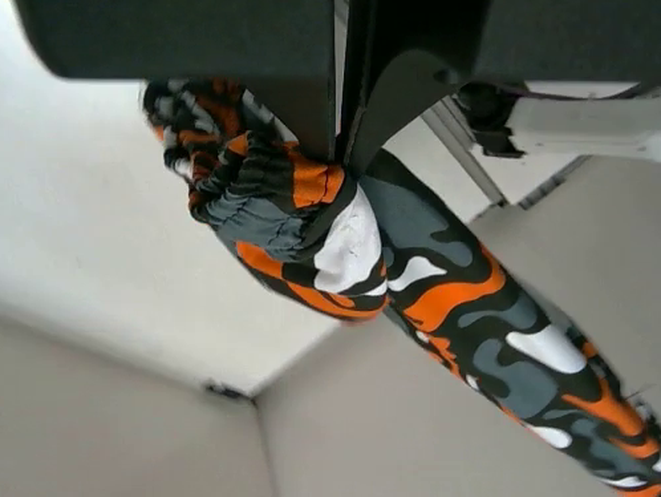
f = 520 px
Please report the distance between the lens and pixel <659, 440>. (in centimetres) 25.1 centimetres
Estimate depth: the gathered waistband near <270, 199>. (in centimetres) 13.2 centimetres
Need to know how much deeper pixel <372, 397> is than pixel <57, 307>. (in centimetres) 19.0 centimetres
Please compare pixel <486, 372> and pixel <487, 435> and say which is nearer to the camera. Pixel <486, 372>
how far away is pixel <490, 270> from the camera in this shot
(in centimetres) 18.8 centimetres
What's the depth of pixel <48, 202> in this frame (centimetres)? 71.2 centimetres
